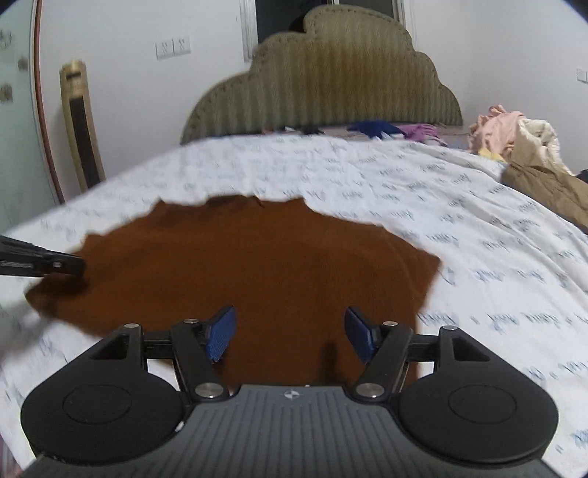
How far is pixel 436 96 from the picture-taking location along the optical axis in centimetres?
164.1

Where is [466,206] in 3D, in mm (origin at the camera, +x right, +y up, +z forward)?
(280, 62, 367)

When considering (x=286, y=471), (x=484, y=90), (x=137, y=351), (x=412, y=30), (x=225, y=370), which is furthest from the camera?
(x=484, y=90)

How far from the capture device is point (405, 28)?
1319 millimetres

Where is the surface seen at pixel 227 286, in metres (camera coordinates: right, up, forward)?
(-0.059, -0.038, 0.250)

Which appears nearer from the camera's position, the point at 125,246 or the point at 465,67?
the point at 125,246

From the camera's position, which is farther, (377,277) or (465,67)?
(465,67)

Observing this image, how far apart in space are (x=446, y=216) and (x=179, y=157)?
0.68 meters

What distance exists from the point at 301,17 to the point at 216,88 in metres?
0.71

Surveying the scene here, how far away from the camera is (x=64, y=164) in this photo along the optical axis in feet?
3.34

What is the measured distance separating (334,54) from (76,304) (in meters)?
1.62

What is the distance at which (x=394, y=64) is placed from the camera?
1407 millimetres

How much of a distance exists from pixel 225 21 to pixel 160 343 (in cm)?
154.0

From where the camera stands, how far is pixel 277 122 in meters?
1.35

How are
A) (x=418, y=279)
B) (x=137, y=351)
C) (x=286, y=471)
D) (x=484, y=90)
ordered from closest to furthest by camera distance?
1. (x=286, y=471)
2. (x=137, y=351)
3. (x=418, y=279)
4. (x=484, y=90)

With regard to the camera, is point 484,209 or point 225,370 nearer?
point 225,370

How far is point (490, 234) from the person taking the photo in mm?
301

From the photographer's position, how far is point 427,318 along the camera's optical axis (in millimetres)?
213

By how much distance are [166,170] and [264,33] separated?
114.9 cm

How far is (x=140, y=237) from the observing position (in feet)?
1.15

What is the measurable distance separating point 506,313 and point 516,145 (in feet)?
2.79

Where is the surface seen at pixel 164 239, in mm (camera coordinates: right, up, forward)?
(-168, 8, 337)

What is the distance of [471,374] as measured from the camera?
0.06 metres
